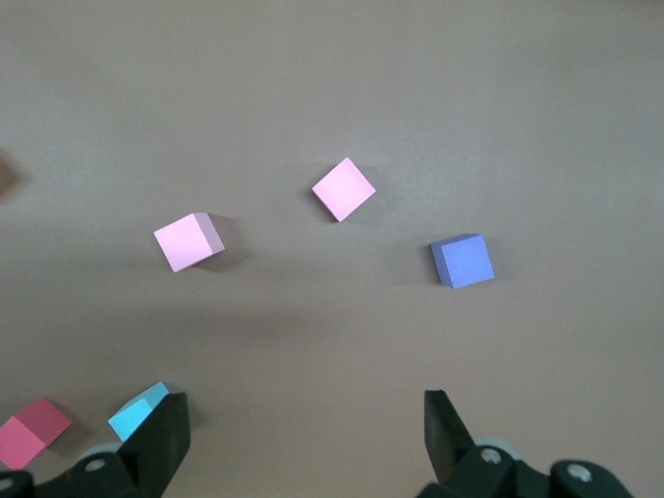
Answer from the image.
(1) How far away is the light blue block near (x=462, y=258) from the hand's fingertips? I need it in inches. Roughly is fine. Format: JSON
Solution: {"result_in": 16}
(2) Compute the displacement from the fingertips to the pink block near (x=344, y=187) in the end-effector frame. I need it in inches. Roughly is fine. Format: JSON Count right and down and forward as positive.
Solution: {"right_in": 1, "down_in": -4, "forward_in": 15}
